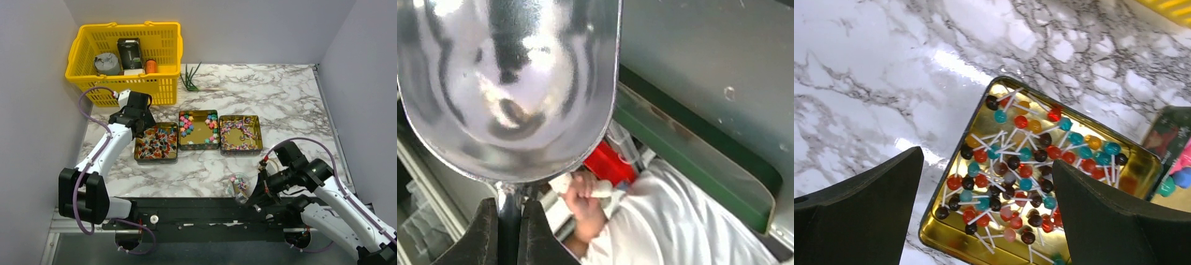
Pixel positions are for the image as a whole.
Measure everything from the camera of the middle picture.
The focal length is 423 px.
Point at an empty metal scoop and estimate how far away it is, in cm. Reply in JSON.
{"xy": [499, 28], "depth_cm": 10.7}
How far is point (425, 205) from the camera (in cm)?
243.2
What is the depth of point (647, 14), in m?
0.362
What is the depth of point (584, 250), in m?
1.006
